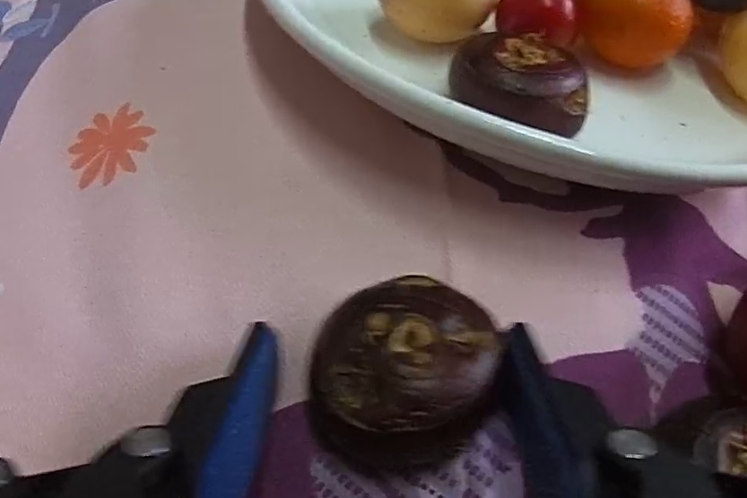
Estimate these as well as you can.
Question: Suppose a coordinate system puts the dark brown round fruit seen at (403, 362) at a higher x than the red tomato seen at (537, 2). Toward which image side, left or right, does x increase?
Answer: Left.

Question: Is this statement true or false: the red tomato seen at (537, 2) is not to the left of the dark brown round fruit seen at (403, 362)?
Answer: True.

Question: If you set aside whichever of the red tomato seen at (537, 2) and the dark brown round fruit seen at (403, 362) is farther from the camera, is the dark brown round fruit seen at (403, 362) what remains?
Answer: Yes.

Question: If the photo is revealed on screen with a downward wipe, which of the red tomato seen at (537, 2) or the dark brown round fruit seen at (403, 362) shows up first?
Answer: The red tomato.

